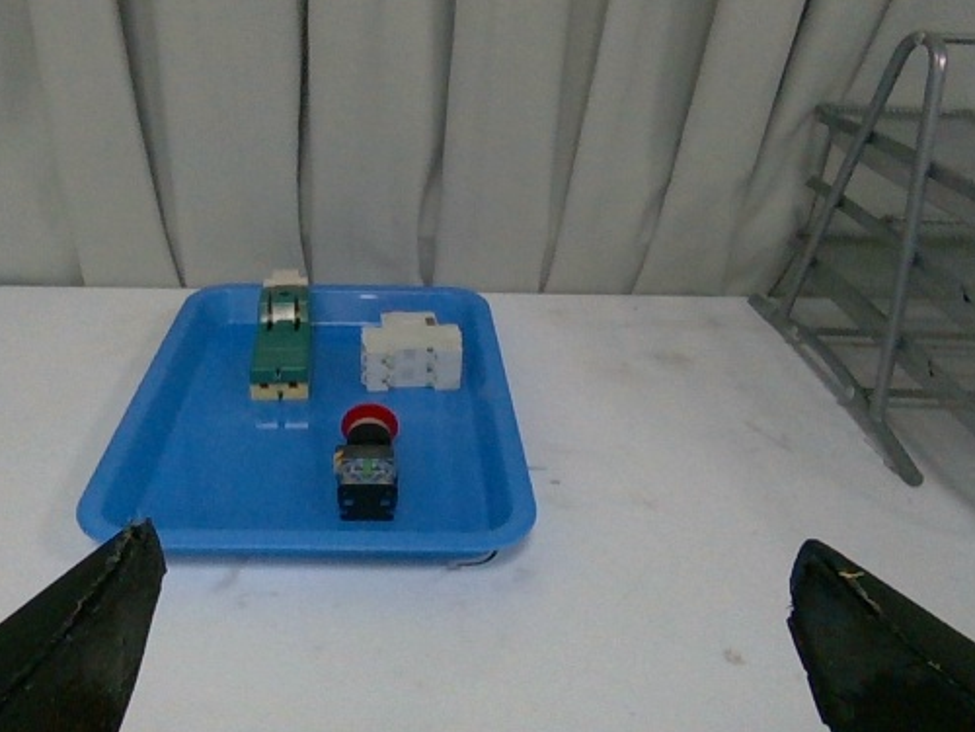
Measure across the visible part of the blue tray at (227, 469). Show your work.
Real size ≈ 26.3 cm
Edge pixels: (123, 417), (515, 423)
Apparent size = √((515 − 123)² + (423 − 417)²) = 392 px
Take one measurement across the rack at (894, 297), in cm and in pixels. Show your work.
Real size ≈ 28.0 cm
Edge pixels: (884, 71), (884, 453)
Apparent size = 453 − 71 = 382 px
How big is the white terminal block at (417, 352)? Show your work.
Real size ≈ 7.4 cm
Edge pixels: (363, 352), (461, 352)
Apparent size = 461 − 363 = 98 px
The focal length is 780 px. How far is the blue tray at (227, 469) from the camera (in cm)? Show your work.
Depth = focal length × real size ÷ apparent size = 780 × 26.3 ÷ 392 = 52.3 cm
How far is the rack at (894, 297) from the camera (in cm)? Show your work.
Depth = focal length × real size ÷ apparent size = 780 × 28.0 ÷ 382 = 57.2 cm
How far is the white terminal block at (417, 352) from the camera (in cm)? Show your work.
Depth = focal length × real size ÷ apparent size = 780 × 7.4 ÷ 98 = 58.9 cm
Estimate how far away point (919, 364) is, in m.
0.54
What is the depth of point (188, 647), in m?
0.41
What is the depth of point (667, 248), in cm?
72.3
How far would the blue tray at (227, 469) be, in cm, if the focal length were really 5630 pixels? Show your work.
Depth = focal length × real size ÷ apparent size = 5630 × 26.3 ÷ 392 = 377.7 cm
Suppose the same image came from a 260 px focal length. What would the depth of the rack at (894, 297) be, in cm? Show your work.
Depth = focal length × real size ÷ apparent size = 260 × 28.0 ÷ 382 = 19.1 cm
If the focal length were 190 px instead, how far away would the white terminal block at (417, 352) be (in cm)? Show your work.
Depth = focal length × real size ÷ apparent size = 190 × 7.4 ÷ 98 = 14.3 cm
